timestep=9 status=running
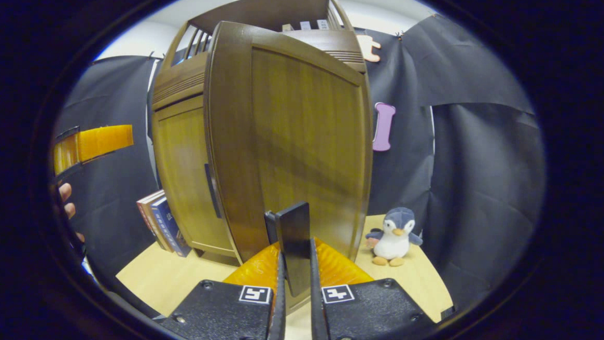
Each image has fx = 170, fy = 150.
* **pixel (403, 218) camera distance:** 39 centimetres
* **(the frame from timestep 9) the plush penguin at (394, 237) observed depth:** 40 centimetres
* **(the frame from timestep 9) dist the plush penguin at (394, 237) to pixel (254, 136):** 49 centimetres
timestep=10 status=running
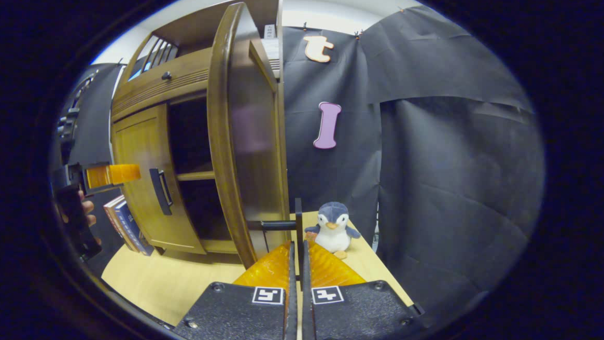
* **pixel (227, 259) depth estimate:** 44 centimetres
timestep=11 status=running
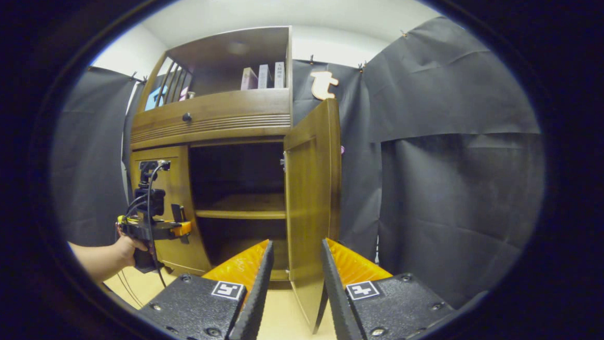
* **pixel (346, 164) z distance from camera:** 112 centimetres
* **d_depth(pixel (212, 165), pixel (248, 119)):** 35 centimetres
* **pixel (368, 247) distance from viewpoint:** 107 centimetres
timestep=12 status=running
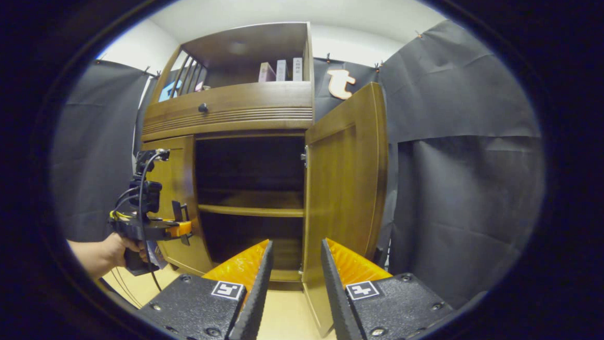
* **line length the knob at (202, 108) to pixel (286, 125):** 24 centimetres
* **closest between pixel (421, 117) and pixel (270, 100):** Pixel (270, 100)
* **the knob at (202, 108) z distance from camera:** 36 centimetres
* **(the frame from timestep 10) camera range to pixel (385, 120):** 87 centimetres
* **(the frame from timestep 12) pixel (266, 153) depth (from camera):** 76 centimetres
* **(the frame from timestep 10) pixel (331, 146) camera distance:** 103 centimetres
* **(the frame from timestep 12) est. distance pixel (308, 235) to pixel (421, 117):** 84 centimetres
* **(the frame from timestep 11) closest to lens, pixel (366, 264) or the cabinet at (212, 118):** Pixel (366, 264)
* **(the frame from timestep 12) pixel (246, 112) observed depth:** 38 centimetres
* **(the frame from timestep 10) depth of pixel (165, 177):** 30 centimetres
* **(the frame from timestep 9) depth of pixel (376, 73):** 85 centimetres
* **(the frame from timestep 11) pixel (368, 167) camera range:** 113 centimetres
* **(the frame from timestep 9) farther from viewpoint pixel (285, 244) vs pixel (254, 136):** Pixel (254, 136)
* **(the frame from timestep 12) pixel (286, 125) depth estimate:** 39 centimetres
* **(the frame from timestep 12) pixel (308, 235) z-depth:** 39 centimetres
